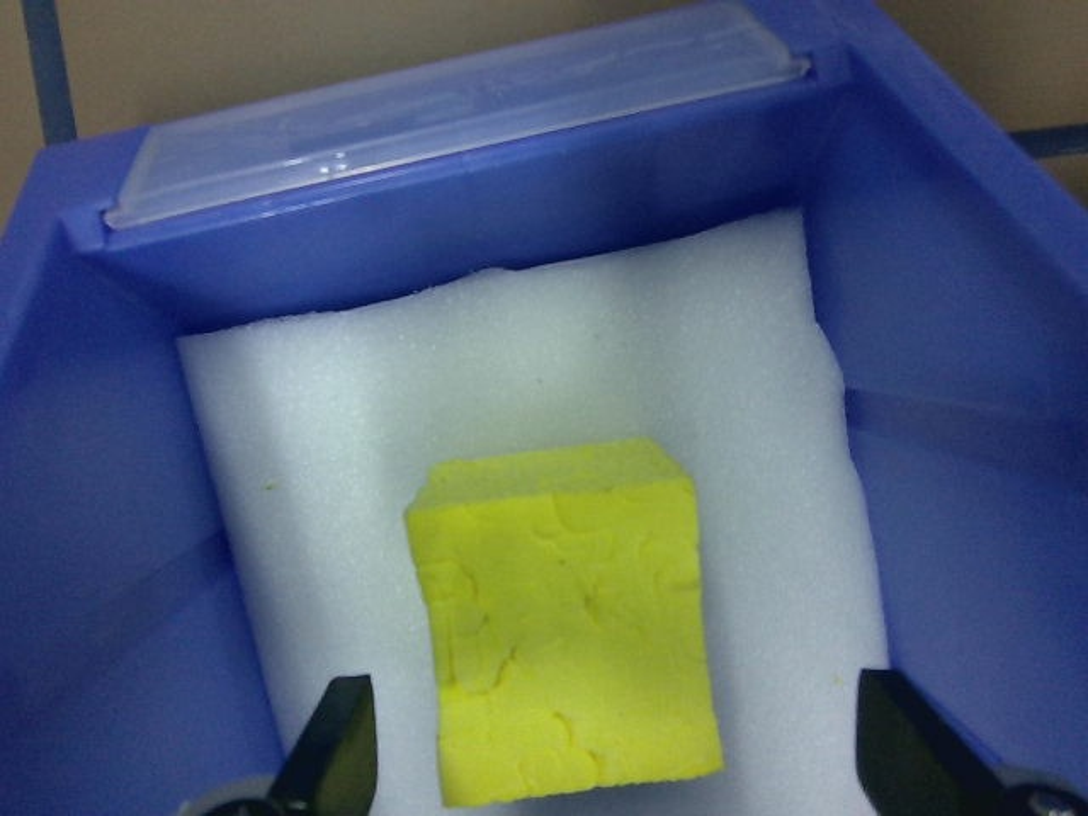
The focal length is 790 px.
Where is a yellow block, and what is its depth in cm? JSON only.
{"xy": [556, 556], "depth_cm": 16.1}
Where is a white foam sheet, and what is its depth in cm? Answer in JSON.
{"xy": [689, 344], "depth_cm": 21.1}
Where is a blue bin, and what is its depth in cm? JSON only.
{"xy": [949, 250], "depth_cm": 15.0}
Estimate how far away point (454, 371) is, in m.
0.211
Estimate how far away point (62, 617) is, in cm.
14.5
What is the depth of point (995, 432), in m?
0.149
